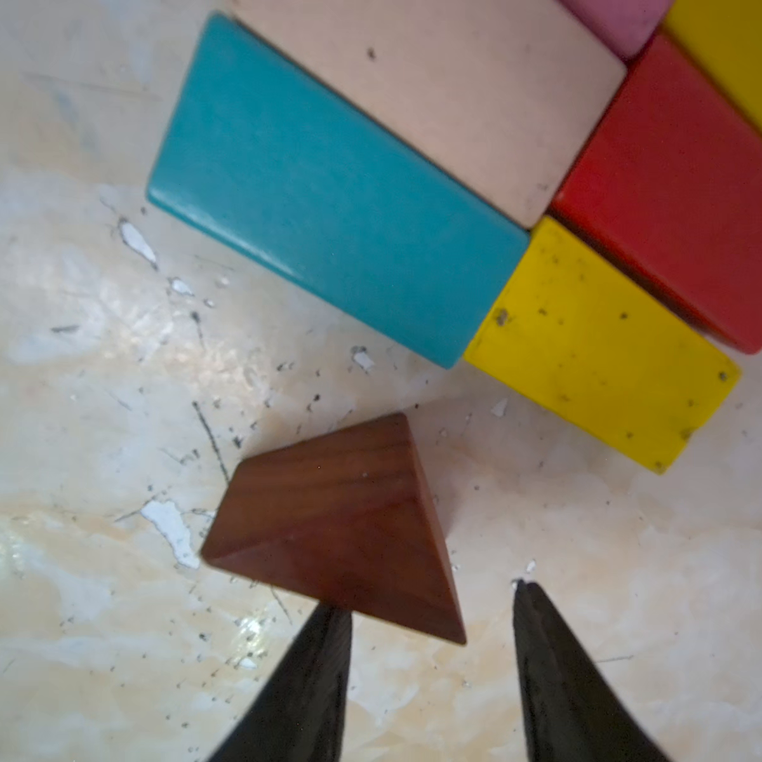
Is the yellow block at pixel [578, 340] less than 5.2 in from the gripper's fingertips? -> yes
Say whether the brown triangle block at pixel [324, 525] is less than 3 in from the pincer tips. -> yes
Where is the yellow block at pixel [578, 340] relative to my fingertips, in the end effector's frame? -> right 1.2 in, up 2.1 in, forward 0.8 in
